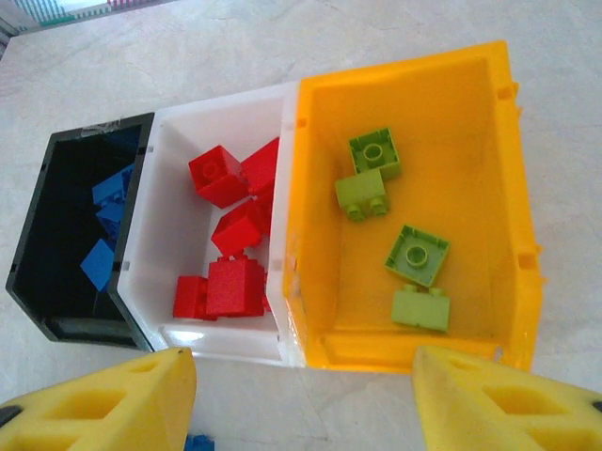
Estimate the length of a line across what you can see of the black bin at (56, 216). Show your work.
True span ≈ 18.3 cm
Edge pixels: (79, 342), (80, 127)
Apparent span = √((80 - 79)² + (342 - 127)²) = 215 px
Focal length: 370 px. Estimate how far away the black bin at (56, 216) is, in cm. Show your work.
Depth = focal length × true span / apparent span = 370 × 18.3 / 215 = 31.5 cm
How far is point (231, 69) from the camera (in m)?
0.381
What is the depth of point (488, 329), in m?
0.224
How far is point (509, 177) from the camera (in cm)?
17.7
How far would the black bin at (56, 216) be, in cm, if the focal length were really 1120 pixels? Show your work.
Depth = focal length × true span / apparent span = 1120 × 18.3 / 215 = 95.3 cm
